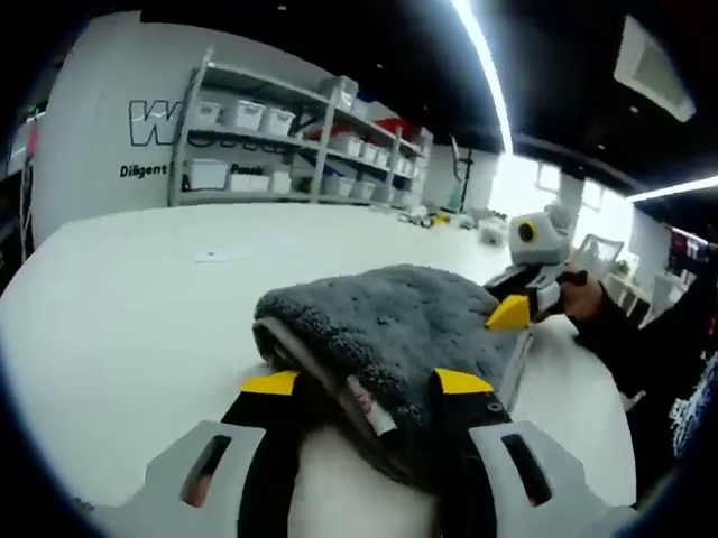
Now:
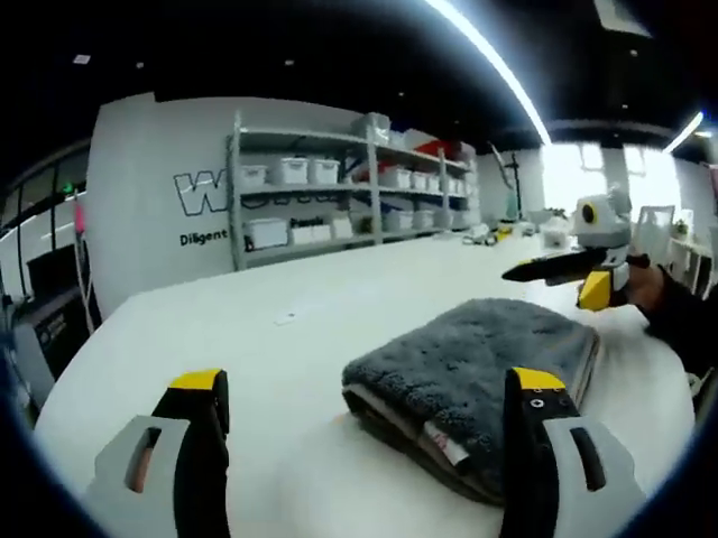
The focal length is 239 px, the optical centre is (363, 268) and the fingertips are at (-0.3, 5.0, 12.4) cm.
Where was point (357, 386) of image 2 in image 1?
[271, 320]
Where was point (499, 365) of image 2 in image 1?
[432, 335]
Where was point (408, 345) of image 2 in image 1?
[336, 287]
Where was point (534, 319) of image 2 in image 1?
[472, 298]
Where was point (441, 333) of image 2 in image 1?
[373, 286]
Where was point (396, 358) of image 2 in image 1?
[321, 296]
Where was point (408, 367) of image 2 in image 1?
[335, 307]
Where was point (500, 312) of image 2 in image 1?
[438, 281]
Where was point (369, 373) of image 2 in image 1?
[288, 305]
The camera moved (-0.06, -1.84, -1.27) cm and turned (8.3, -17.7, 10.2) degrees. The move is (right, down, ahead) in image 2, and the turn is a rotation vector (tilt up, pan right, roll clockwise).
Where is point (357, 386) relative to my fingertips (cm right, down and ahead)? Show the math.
Match in image 1: (271, 320)
Lens distortion: too large to triangulate
Estimated depth: about 13.8 cm
Right of the camera: about -0.4 cm
Down from the camera: about 7.5 cm
Offset = (right, down, depth) - fingertips = (-0.4, 7.5, 13.8) - (-0.3, 5.0, 12.4) = (-0.1, 2.5, 1.4) cm
Would the fingertips close on that exact spot? no
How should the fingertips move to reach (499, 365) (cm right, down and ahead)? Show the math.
Match in image 1: (432, 335)
Lens distortion: too large to triangulate
Estimated depth: about 13.2 cm
Right of the camera: about 9.2 cm
Down from the camera: about 6.6 cm
Offset = (right, down, depth) - fingertips = (9.2, 6.6, 13.2) - (-0.3, 5.0, 12.4) = (9.5, 1.6, 0.8) cm
Would the fingertips close on that exact spot? no
